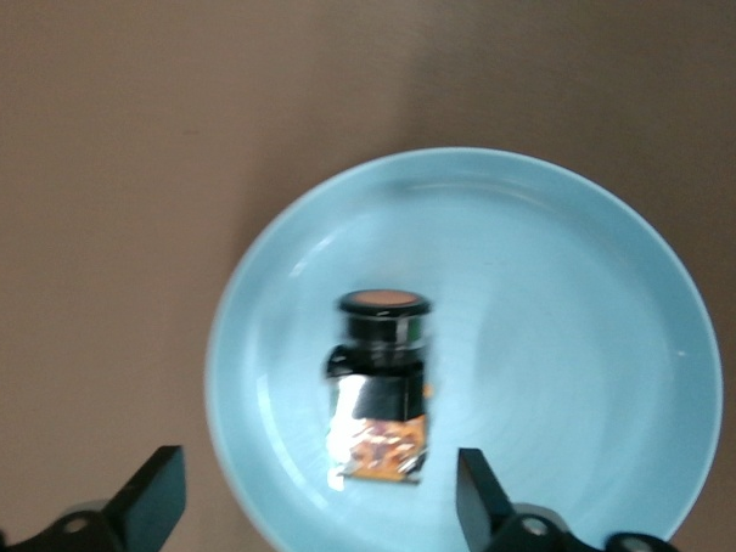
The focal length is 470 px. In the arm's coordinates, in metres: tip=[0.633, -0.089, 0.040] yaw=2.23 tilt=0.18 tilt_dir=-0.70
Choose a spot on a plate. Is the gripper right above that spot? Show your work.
Plate: pixel (574, 361)
Going straight down, the gripper lands at: (328, 460)
Offset right in the picture ≈ 0.091 m
Offset up in the picture ≈ 0.033 m
Picture right, in the arm's axes = (cos(yaw), sin(yaw)) = (cos(2.23), sin(2.23)) = (-0.612, 0.790)
Picture up, in the arm's axes = (-sin(yaw), cos(yaw)) = (-0.790, -0.612)
Move = offset right · picture right + offset up · picture up = 0.091 · (-0.612, 0.790) + 0.033 · (-0.790, -0.612) = (-0.082, 0.052) m
New position = tip + move = (0.633, -0.089) + (-0.082, 0.052) = (0.551, -0.037) m
Distance to move = √((-0.082)² + 0.052²) = 0.097 m
Lined up (within 0.02 m)? 0.097 ≥ 0.02, so no
